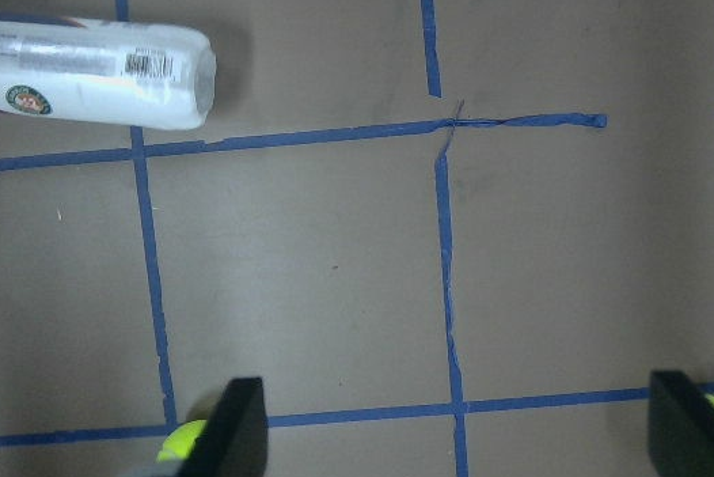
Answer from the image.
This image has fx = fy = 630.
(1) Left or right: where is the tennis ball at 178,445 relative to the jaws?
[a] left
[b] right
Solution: a
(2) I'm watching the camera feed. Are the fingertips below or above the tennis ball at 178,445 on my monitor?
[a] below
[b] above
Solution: b
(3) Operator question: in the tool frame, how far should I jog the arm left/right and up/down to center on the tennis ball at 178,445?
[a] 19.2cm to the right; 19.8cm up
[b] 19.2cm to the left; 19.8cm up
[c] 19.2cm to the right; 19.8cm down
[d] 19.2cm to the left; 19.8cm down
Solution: d
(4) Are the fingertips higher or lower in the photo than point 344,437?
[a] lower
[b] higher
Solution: b
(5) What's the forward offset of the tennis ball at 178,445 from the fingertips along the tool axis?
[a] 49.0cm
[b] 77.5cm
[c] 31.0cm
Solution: c
